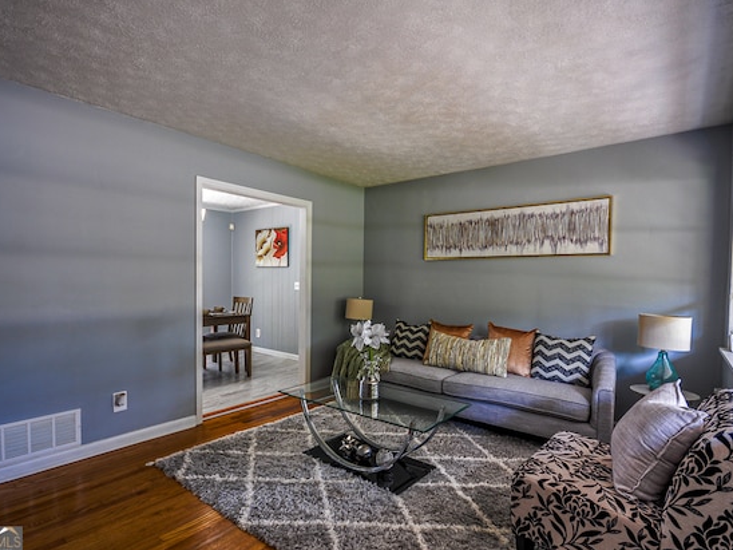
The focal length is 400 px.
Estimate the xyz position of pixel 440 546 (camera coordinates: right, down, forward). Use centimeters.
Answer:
(35, 130, 190)

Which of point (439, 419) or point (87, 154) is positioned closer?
point (439, 419)

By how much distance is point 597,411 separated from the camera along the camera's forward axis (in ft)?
9.21

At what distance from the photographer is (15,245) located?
99.2 inches

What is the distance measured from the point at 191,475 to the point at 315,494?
2.75 feet

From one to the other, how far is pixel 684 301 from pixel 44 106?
4.88 m

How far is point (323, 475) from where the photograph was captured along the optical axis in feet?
8.34

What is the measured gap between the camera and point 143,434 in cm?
312

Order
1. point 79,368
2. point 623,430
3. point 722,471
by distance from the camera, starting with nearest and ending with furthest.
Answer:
point 722,471
point 623,430
point 79,368

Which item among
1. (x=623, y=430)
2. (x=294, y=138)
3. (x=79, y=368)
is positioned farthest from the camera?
(x=294, y=138)

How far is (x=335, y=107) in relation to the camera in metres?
2.76

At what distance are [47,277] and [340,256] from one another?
2921 millimetres

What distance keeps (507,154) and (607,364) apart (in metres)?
2.03

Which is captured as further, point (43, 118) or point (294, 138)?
point (294, 138)

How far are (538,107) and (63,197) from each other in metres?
3.29

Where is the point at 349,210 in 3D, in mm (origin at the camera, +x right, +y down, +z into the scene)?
(-214, -820, 5058)

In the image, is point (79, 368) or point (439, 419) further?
point (79, 368)

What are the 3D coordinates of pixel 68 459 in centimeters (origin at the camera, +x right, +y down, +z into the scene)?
(-204, 126, 272)

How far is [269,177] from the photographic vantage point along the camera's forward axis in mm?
4048

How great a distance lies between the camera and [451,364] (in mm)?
3708

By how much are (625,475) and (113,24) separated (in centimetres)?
304

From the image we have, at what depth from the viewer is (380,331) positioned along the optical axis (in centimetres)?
283

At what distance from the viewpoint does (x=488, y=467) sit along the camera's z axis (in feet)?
8.88
